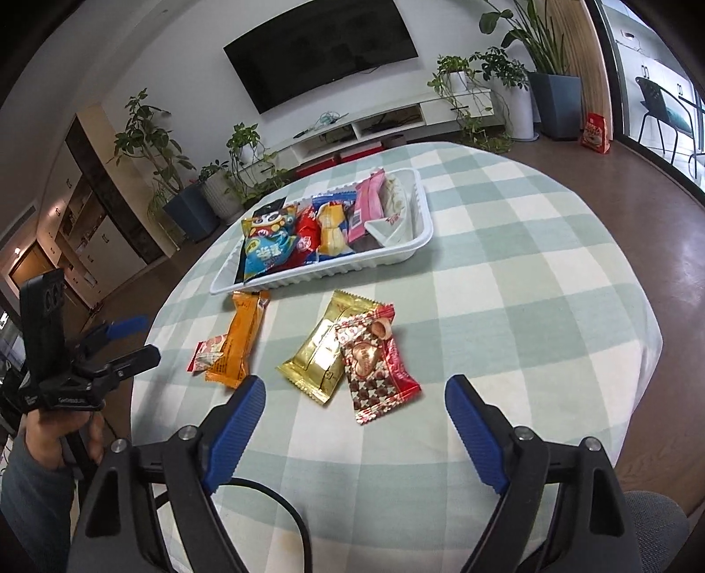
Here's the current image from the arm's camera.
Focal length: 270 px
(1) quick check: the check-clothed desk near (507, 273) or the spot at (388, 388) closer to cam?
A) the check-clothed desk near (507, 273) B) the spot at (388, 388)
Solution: B
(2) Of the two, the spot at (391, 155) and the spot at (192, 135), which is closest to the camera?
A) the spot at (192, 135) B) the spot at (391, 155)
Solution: B
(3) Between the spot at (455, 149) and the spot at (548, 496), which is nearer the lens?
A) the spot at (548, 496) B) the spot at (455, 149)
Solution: A
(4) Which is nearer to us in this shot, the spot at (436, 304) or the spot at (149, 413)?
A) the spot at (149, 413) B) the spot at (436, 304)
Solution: B
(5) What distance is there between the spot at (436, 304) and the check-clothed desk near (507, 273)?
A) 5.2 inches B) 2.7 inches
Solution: B
